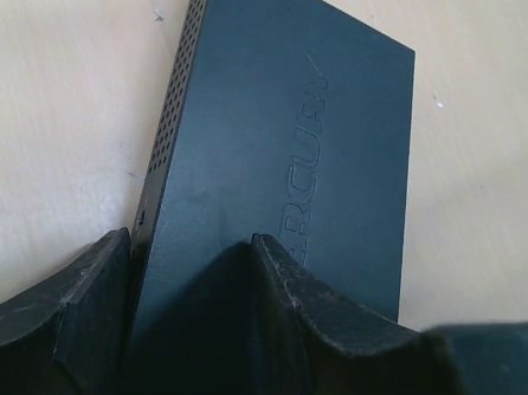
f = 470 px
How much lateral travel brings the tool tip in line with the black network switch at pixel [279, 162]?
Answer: 2.9 centimeters to the right, more or less.
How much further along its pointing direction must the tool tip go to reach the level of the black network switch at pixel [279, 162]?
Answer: 2.6 centimeters in the pointing direction.
